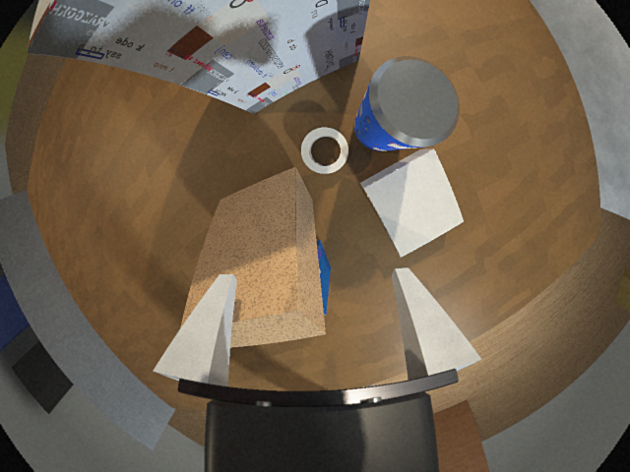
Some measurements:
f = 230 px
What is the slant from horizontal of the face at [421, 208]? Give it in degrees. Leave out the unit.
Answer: 0
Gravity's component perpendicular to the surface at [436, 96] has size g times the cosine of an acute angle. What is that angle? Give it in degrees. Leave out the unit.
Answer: 0
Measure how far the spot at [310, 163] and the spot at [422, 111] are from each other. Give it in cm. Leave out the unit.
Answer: 14.0
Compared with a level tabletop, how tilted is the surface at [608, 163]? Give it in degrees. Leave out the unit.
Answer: 90
